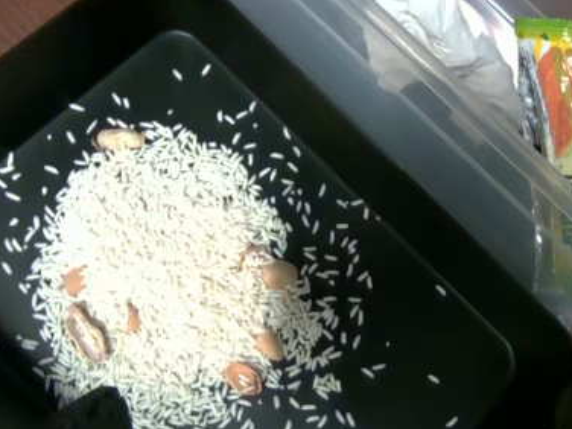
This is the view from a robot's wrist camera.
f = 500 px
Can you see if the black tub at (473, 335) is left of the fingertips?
No
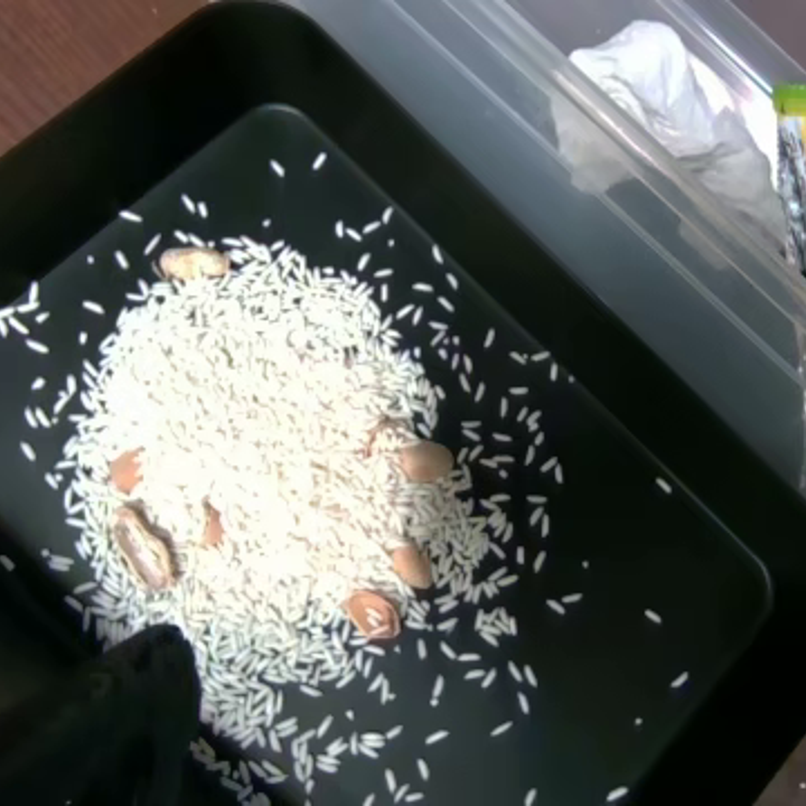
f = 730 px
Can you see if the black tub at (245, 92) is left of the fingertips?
Yes
